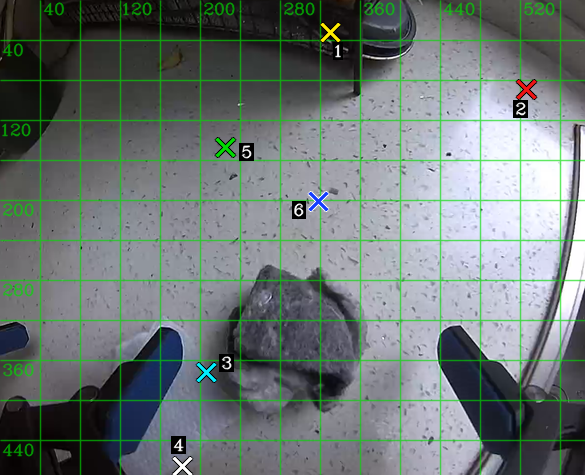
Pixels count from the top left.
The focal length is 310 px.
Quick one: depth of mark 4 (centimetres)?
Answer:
11.6 centimeters
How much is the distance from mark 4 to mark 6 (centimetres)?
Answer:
15.3 centimeters
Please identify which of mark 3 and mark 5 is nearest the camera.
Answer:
Mark 3
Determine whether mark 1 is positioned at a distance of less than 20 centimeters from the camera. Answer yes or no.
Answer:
Yes
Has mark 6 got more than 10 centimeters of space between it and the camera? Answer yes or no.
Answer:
Yes
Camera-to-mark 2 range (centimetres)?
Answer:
14.2 centimeters
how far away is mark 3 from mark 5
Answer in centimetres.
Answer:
11.4 centimeters
